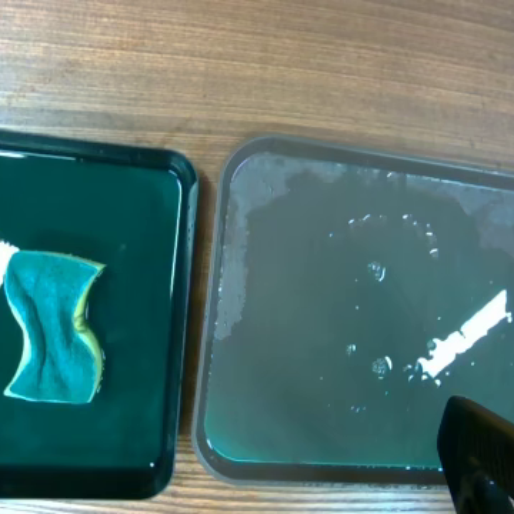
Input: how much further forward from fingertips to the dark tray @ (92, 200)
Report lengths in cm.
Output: 29.0 cm
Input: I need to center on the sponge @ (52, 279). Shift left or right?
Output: Left
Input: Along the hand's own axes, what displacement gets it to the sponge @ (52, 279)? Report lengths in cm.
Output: 11.8 cm left; 9.4 cm down; 23.3 cm forward
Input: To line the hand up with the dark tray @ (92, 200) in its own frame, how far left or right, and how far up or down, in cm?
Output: 9.6 cm left; 5.2 cm down
